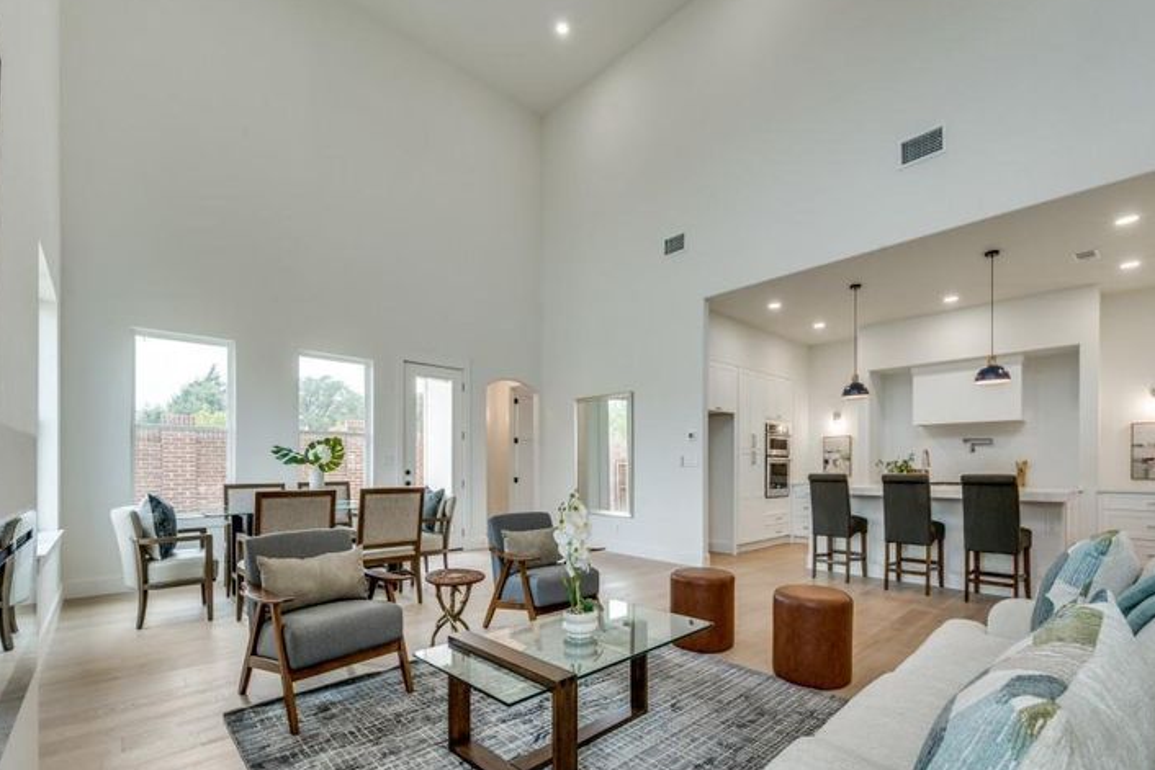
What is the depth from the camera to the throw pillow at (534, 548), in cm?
390.2
